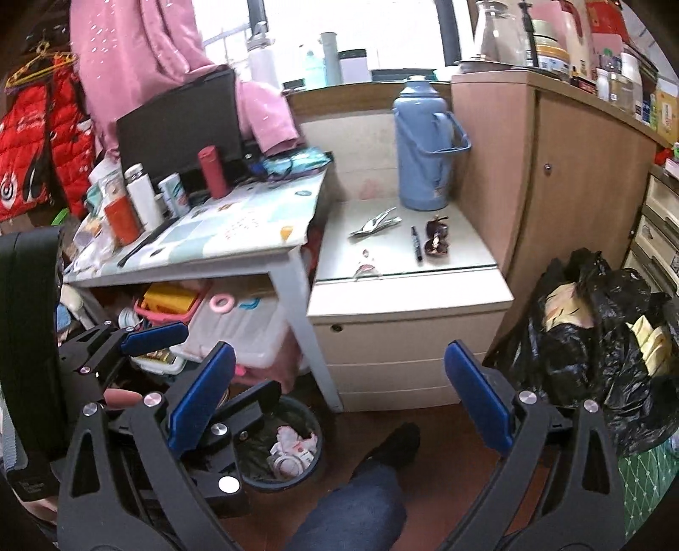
- Estimate depth: the point at [392, 93]. (in centimeters)
- 63.5 cm.
- Estimate depth: the point at [232, 446]. (in centimeters)
- 7.8 cm.
- Estimate depth: the point at [392, 344]. (in centimeters)
- 53.8 cm.
- Estimate depth: the point at [368, 284]. (in centimeters)
- 52.1 cm.
